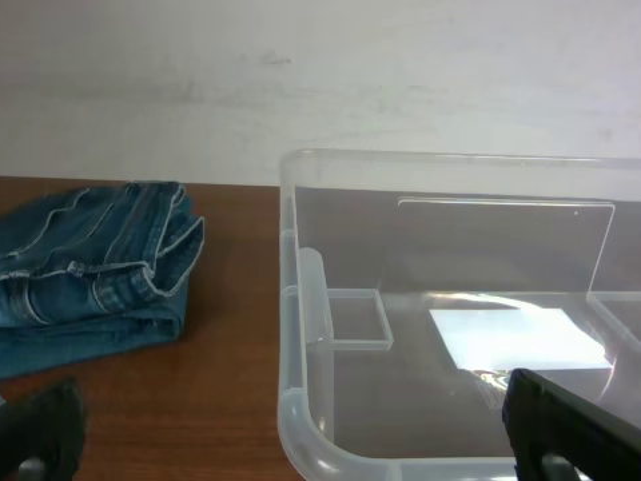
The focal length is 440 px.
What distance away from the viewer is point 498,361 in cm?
33.6

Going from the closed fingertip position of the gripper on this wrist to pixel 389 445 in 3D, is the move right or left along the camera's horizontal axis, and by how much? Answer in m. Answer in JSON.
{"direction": "right", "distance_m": 0.048}

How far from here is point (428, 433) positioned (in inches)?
10.97

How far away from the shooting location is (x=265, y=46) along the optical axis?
52.8cm

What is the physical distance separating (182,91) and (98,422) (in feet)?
1.376

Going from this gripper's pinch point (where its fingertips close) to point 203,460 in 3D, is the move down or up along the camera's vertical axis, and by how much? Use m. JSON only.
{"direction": "down", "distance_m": 0.098}

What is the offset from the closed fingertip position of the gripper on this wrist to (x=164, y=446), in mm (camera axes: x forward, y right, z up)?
(165, -90, -93)

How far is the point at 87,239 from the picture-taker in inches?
14.31

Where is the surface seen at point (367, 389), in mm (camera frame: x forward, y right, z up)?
(305, 33, -104)

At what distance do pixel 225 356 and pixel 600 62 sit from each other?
0.570 m

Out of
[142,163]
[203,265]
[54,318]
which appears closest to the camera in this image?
[54,318]

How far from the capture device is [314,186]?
34.4 cm

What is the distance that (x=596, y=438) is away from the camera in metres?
0.069

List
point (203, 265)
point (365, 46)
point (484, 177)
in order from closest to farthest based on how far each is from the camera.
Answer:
point (484, 177) → point (203, 265) → point (365, 46)

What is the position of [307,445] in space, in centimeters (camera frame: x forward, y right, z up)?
(14.1, -0.4, -6.7)

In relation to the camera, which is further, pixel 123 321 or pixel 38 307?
pixel 123 321

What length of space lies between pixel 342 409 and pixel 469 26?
46.8cm

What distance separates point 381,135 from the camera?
0.591 meters

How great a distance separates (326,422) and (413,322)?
12.5cm

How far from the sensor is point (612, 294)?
431 millimetres

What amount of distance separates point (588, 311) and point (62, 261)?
44.9 cm

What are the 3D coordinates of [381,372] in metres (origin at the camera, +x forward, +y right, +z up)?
(0.319, 0.044, -0.096)

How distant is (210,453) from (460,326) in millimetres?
221

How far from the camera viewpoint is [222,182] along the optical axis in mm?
617

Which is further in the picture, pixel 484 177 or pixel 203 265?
pixel 203 265

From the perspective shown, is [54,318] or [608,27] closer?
[54,318]

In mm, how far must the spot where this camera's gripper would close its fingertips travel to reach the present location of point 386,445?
203
